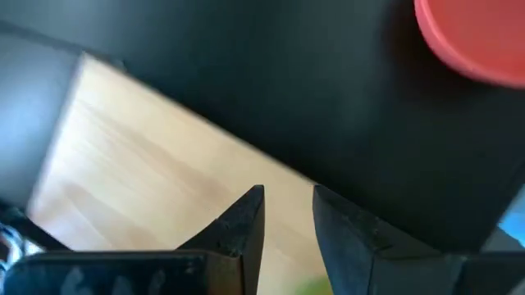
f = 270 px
Move the jaws to point at the red bowl at pixel (477, 37): how far each way? Answer in cm.
15.3 to the right and 6.8 up
How far does the camera sit from the red bowl at pixel (477, 37)? Answer in cm.
20.2
